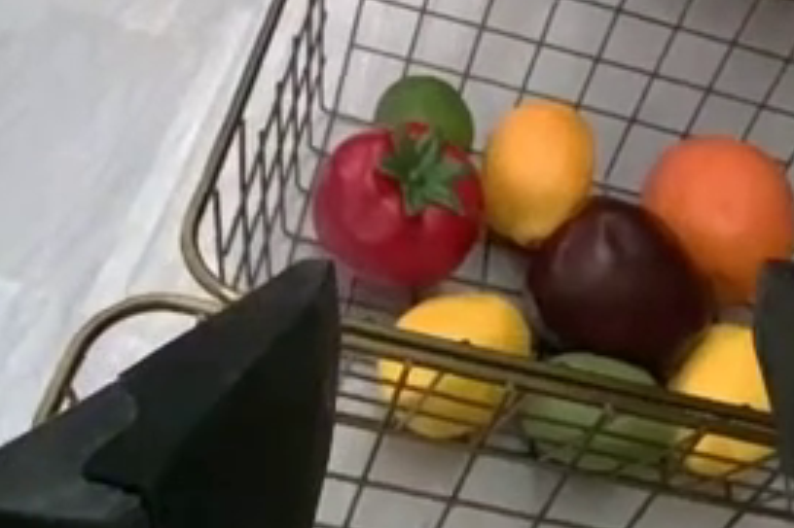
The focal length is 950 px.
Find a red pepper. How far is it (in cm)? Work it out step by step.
Pixel: (398, 205)
Endpoints: (313, 205), (480, 205)
Span in pixels = 480 - 313 = 167 px
Real span: about 6.7 cm
Distance from the camera = focal length * real span / span in pixels = 950 * 6.7 / 167 = 38.1 cm
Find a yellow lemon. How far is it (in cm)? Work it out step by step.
Pixel: (541, 150)
Endpoints: (538, 103), (538, 243)
Span in pixels = 243 - 103 = 140 px
Real span: about 6.6 cm
Distance from the camera = focal length * real span / span in pixels = 950 * 6.6 / 140 = 44.8 cm
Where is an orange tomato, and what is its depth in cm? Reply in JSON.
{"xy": [722, 196], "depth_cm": 41.4}
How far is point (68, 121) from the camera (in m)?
0.428
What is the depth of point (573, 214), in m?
0.418
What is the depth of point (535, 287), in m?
0.398
